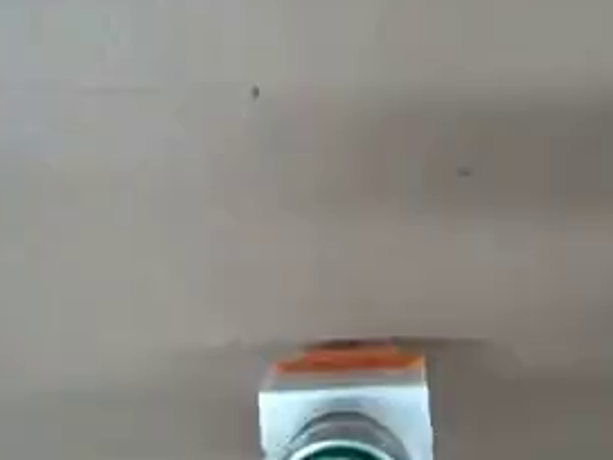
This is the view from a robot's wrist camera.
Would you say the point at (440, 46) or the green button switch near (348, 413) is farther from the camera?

The point at (440, 46) sits farther back.

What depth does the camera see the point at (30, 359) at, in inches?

Somewhere near 9.4 in.

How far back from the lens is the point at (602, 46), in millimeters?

I'd estimate 214 mm.

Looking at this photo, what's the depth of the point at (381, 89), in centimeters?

Around 22.0 cm.

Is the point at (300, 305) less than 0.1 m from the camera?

nope

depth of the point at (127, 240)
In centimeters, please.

That's 23.1 cm.

